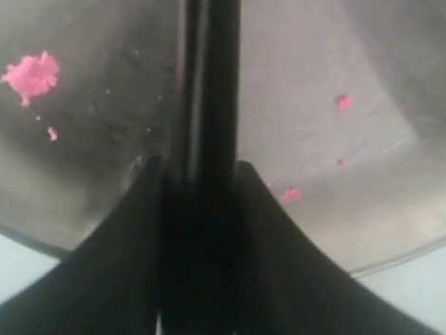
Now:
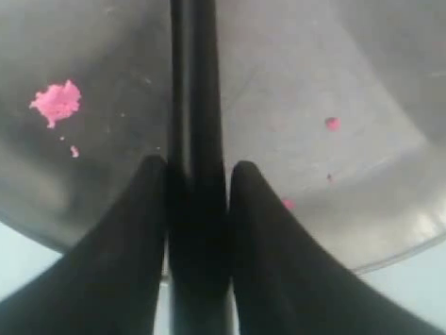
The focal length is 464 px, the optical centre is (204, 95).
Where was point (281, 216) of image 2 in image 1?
on the gripper
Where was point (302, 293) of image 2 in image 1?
on the gripper
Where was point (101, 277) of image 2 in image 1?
on the gripper
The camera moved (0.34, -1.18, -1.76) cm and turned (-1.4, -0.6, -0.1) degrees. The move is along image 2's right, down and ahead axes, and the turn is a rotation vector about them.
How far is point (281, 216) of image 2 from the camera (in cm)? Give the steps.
Same point in image 1: it moves with the camera, so can't triangulate
Depth by eye ≈ 9.9 cm
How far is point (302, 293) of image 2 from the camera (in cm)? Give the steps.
Same point in image 1: it moves with the camera, so can't triangulate
Depth by eye ≈ 7.3 cm
